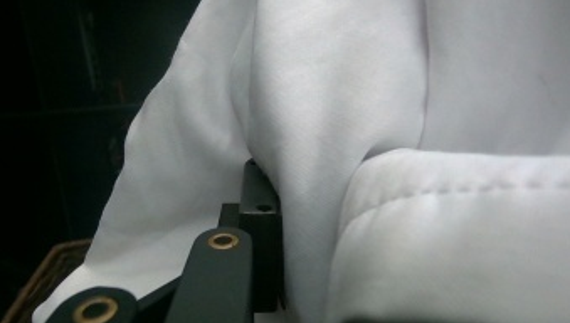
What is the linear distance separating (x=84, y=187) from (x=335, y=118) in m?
1.43

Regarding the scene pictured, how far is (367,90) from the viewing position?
9.3 cm

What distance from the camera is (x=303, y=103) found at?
0.09 m

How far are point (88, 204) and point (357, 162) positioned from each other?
4.776ft

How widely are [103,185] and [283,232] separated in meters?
1.48

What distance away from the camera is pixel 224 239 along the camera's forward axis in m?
0.07

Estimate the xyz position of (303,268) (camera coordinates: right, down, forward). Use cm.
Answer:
(0.4, 2.5, 8.5)

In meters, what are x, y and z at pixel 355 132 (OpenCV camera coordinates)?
(0.017, -0.007, 0.089)

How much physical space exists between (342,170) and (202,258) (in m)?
0.04

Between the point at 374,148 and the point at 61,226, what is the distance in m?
1.39

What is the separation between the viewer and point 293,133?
9.0 cm

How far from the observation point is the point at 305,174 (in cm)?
8.7

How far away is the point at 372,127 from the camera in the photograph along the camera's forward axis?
89 mm

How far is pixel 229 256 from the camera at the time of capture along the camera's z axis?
0.07m

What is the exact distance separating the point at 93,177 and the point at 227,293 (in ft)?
4.80

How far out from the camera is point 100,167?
1359mm

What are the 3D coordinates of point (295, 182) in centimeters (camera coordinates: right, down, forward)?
(0.2, 0.5, 8.7)

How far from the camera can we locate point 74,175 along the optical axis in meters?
1.26
